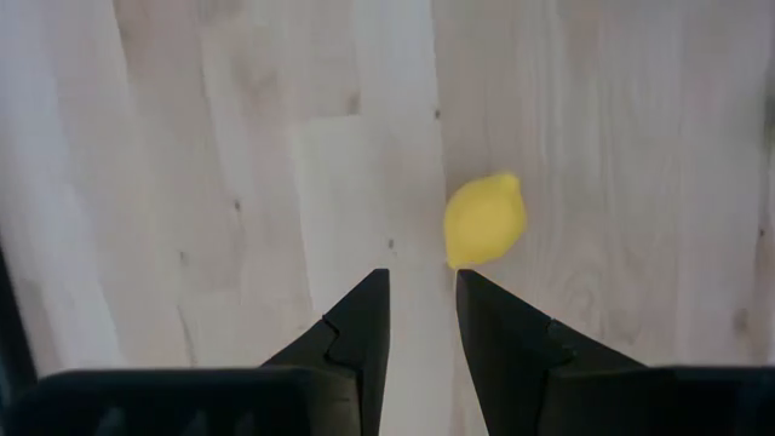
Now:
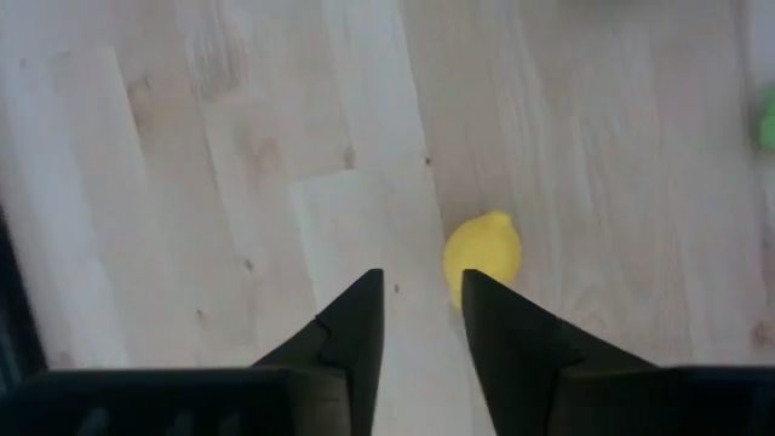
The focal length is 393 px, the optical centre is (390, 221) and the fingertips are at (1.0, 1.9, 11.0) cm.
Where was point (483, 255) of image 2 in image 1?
[485, 219]
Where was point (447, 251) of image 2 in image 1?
[448, 211]
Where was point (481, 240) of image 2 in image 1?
[484, 203]
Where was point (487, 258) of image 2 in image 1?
[489, 222]
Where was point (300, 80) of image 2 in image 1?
[309, 11]
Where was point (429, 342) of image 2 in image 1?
[419, 303]
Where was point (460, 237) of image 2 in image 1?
[463, 198]
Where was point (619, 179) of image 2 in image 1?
[630, 155]
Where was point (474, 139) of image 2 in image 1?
[487, 96]
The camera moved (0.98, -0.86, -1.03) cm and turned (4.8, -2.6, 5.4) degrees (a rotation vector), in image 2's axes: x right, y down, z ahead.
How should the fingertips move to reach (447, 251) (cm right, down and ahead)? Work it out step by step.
Match in image 1: (448, 211)
Lens distortion: small
Corrected for the turn = (448, 211) rotated by (-4.8, 2.6, -5.4) degrees = (467, 238)
Parallax in x = 467 − 447 = 20 px
Pixels from centre = 467 − 390 = 77 px
Depth = (focal length × move right − pixels from centre × move ahead) ÷ parallax = (393 × 0.98 − 77 × (-1.03)) ÷ 20 = (385.14 − (-79.31)) ÷ 20 = 464.45 ÷ 20 = 23.2 cm
Right of the camera = (x − centre x) × depth ÷ focal length = (447 − 390) × 23.2 ÷ 393 = 3.4 cm
Down from the camera = (y − centre y) × depth ÷ focal length = (251 − 221) × 23.2 ÷ 393 = 1.8 cm
From the fingertips = (right, down, depth) − fingertips = (3.4, 1.8, 23.2) − (1.0, 1.9, 11.0) = (2.4, -0.1, 12.2) cm
Between the fingers? no
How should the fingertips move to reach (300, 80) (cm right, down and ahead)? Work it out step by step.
Match in image 1: (309, 11)
Lens distortion: small
Corrected for the turn = (309, 11) rotated by (-4.8, 2.6, -5.4) degrees = (313, 60)
Parallax in y = 60 − 80 = -20 px
Pixels from centre = 60 − 221 = -161 px
Depth = (focal length × move down − pixels from centre × move ahead) ÷ parallax = (393 × (-0.86) − (-161) × (-1.03)) ÷ (-20) = (-337.98 − 165.83) ÷ (-20) = -503.81 ÷ (-20) = 25.2 cm
Right of the camera = (x − centre x) × depth ÷ focal length = (300 − 390) × 25.2 ÷ 393 = -5.8 cm
Down from the camera = (y − centre y) × depth ÷ focal length = (80 − 221) × 25.2 ÷ 393 = -9.0 cm
From the fingertips = (right, down, depth) − fingertips = (-5.8, -9.0, 25.2) − (1.0, 1.9, 11.0) = (-6.8, -10.9, 14.2) cm
Between the fingers? no
